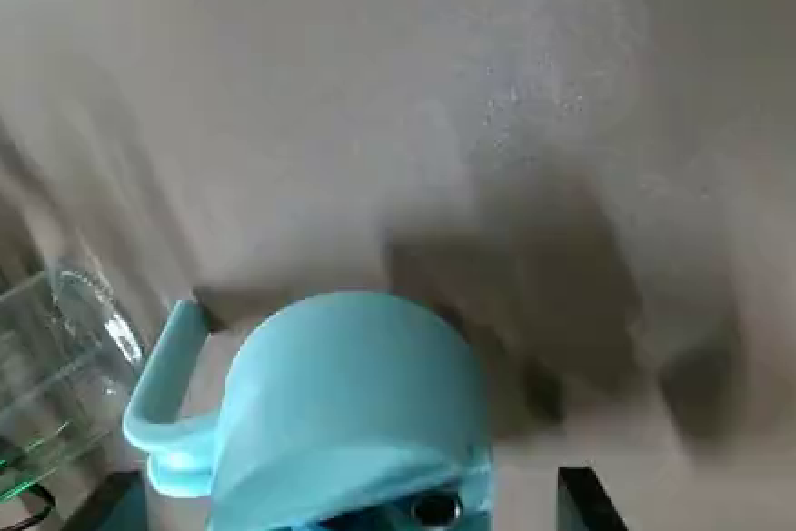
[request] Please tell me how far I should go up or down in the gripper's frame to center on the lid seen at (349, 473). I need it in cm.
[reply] Up: 1.3 cm.
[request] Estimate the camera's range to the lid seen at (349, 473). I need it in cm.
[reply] 13.0 cm.
